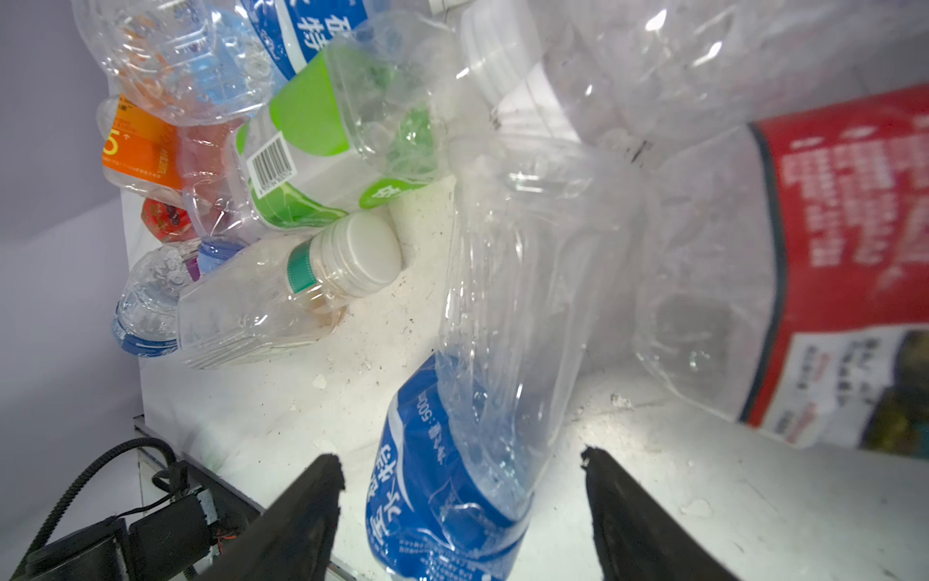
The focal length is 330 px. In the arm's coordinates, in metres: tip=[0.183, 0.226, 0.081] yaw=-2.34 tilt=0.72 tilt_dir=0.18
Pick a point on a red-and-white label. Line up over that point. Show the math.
Red-and-white label: at (837, 182)
Going straight down, the gripper lands at: (478, 446)
Gap right in the image ~ 0.075 m
Gap up in the image ~ 0.070 m
Image right, in the arm's axes = (cos(yaw), sin(yaw)) = (cos(-2.34), sin(-2.34)) = (-0.696, -0.718)
Image up, in the arm's axes = (-sin(yaw), cos(yaw)) = (0.718, -0.696)
Move = gap right * image right + gap up * image up = 0.075 * (-0.696, -0.718) + 0.070 * (0.718, -0.696) = (-0.002, -0.103) m
New position = tip + move = (0.183, 0.226) + (-0.002, -0.103) = (0.181, 0.123) m
Length of the move = sqrt((-0.002)**2 + (-0.103)**2) = 0.103 m
Already lined up (within 0.02 m)? 0.103 >= 0.02, so no
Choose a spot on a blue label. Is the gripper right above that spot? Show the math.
Blue label: at (440, 535)
Going straight down, the gripper lands at: (478, 446)
Gap right in the image ~ -0.011 m
Gap up in the image ~ -0.029 m
Image right, in the arm's axes = (cos(yaw), sin(yaw)) = (cos(-2.34), sin(-2.34)) = (-0.696, -0.718)
Image up, in the arm's axes = (-sin(yaw), cos(yaw)) = (0.718, -0.696)
Move = gap right * image right + gap up * image up = -0.011 * (-0.696, -0.718) + (-0.029) * (0.718, -0.696) = (-0.013, 0.028) m
New position = tip + move = (0.183, 0.226) + (-0.013, 0.028) = (0.170, 0.254) m
Length of the move = sqrt((-0.013)**2 + 0.028**2) = 0.031 m
Lined up (within 0.02 m)? 0.031 >= 0.02, so no
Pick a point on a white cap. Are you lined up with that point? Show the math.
White cap: at (498, 35)
Going straight down, the gripper lands at: (478, 446)
Gap right in the image ~ 0.001 m
Gap up in the image ~ 0.122 m
Image right, in the arm's axes = (cos(yaw), sin(yaw)) = (cos(-2.34), sin(-2.34)) = (-0.696, -0.718)
Image up, in the arm's axes = (-sin(yaw), cos(yaw)) = (0.718, -0.696)
Move = gap right * image right + gap up * image up = 0.001 * (-0.696, -0.718) + 0.122 * (0.718, -0.696) = (0.087, -0.086) m
New position = tip + move = (0.183, 0.226) + (0.087, -0.086) = (0.270, 0.140) m
Length of the move = sqrt(0.087**2 + (-0.086)**2) = 0.122 m
Lined up (within 0.02 m)? 0.122 >= 0.02, so no
